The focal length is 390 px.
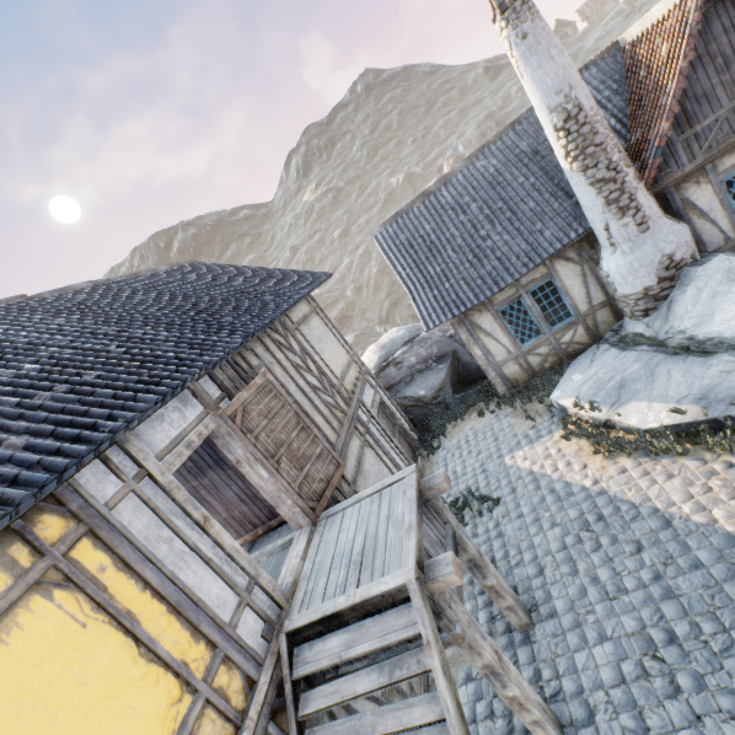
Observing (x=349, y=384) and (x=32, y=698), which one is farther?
(x=349, y=384)

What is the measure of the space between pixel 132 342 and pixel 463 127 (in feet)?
249

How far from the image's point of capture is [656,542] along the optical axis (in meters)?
5.85

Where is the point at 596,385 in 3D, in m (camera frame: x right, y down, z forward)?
(5.10, 0.38, 8.88)

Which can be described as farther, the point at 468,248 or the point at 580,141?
the point at 468,248

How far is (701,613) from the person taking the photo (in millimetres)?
4886

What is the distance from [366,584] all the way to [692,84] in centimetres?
1070

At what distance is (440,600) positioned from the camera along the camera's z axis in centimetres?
404

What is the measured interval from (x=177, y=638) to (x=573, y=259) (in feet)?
34.9

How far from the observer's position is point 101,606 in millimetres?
3232

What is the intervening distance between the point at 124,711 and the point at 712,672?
581 cm

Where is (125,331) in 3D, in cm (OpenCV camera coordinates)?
(-365, -56, 585)

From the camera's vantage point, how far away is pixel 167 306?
291 inches

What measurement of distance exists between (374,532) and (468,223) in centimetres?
876

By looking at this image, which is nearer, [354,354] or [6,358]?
[6,358]

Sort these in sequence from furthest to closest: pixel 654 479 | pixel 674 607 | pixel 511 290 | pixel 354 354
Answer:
pixel 354 354 → pixel 511 290 → pixel 654 479 → pixel 674 607

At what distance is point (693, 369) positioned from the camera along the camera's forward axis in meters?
7.46

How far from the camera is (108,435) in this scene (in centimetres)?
336

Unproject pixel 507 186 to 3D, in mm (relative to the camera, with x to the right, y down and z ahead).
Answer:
(3691, -4819, 10412)

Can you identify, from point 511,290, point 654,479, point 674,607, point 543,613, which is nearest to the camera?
point 674,607

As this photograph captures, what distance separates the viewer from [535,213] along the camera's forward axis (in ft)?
32.7

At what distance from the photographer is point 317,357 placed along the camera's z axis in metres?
9.50

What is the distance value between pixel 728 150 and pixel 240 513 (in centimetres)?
1202
